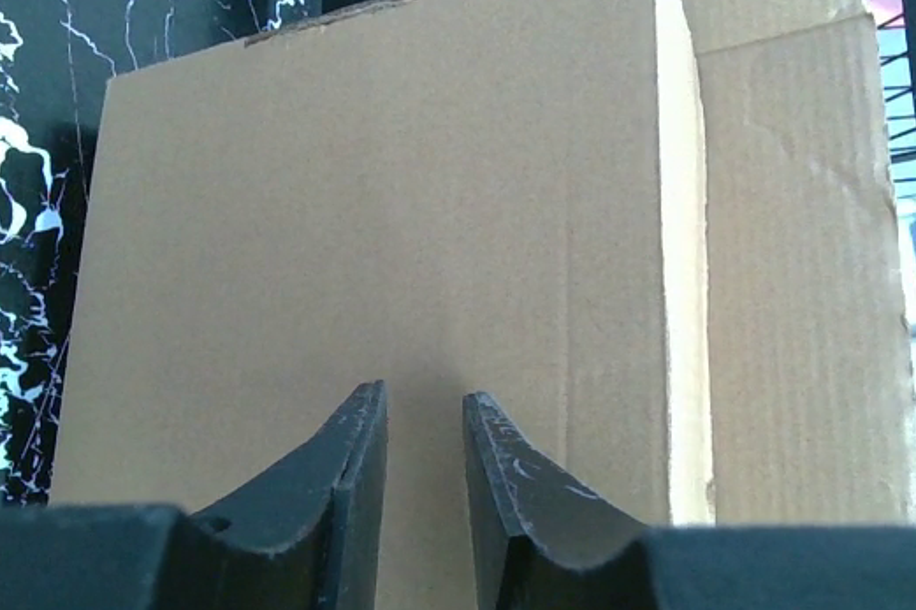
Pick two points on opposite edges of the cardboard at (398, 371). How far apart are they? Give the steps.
True size ≈ 24.0 cm
Edges: (54, 490), (890, 203)
Size in pixels = √((890 - 54)² + (490 - 203)²) = 884 px
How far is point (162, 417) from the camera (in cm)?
19.2
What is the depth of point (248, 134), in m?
0.199
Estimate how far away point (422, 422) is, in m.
0.161
